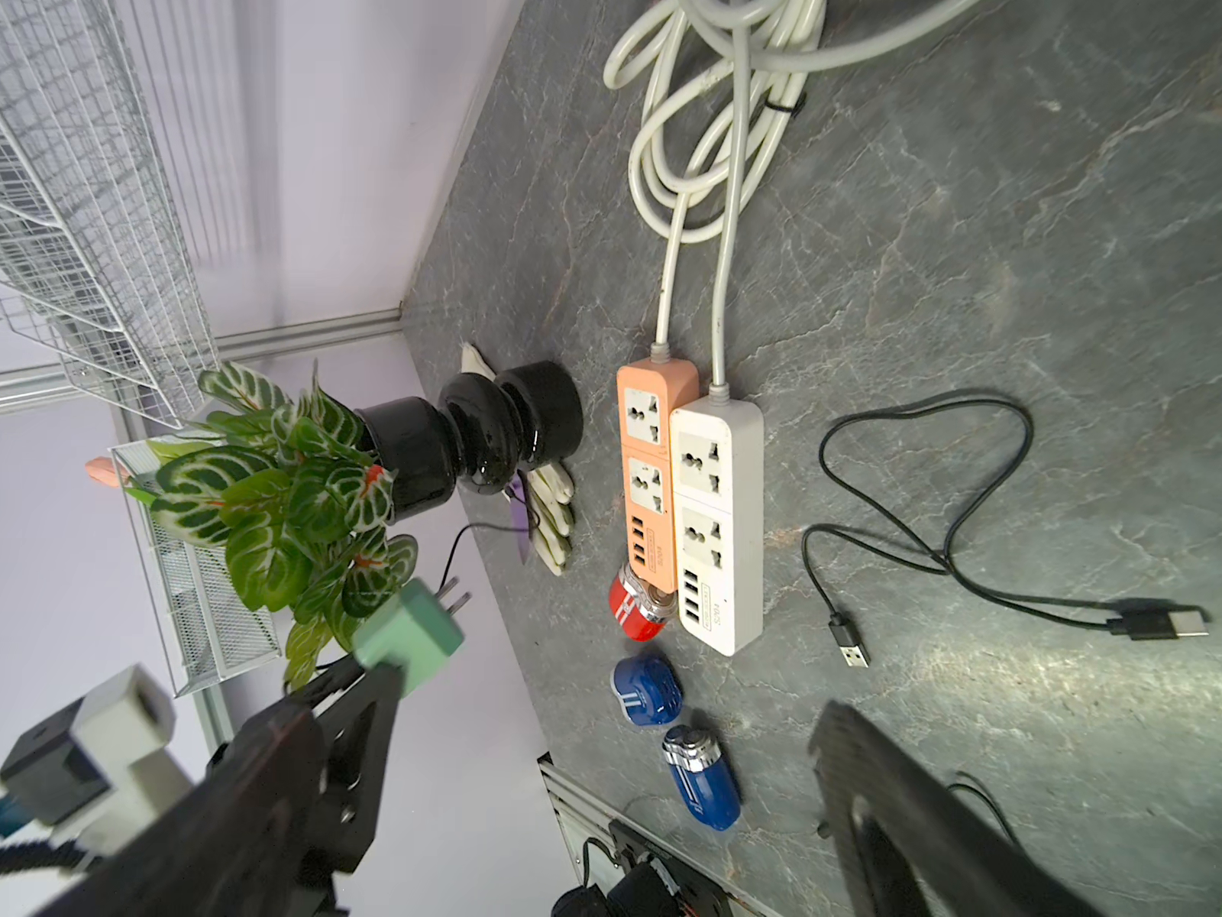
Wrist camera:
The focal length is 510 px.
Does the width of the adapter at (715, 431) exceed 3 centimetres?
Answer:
yes
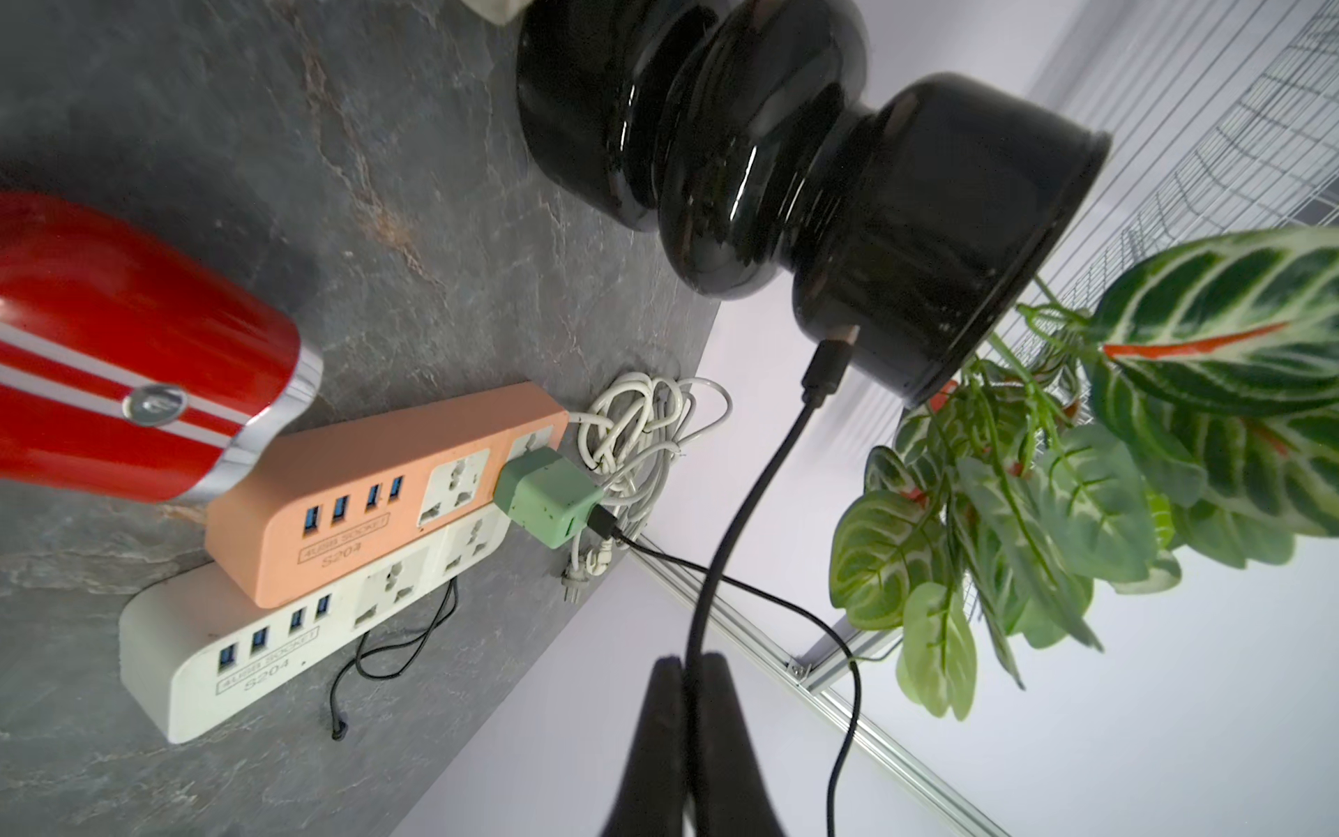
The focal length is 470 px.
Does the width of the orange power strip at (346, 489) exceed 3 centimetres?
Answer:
yes
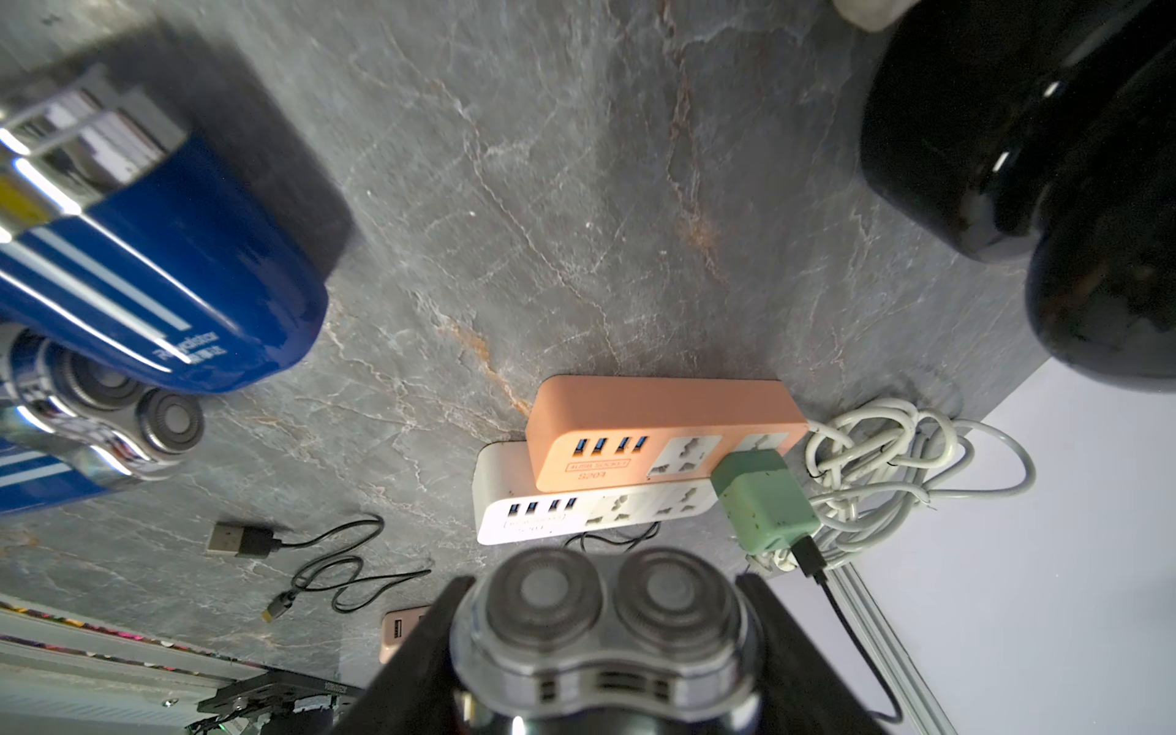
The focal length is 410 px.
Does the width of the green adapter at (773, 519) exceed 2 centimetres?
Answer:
yes
